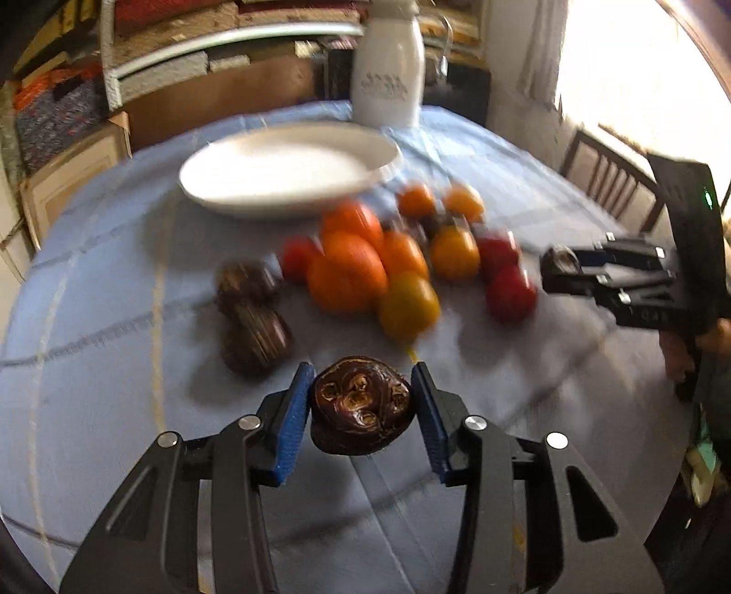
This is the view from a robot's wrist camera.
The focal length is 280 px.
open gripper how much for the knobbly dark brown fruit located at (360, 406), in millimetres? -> Roughly 38 millimetres.
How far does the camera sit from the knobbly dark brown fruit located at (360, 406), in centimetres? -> Roughly 9.7 centimetres.
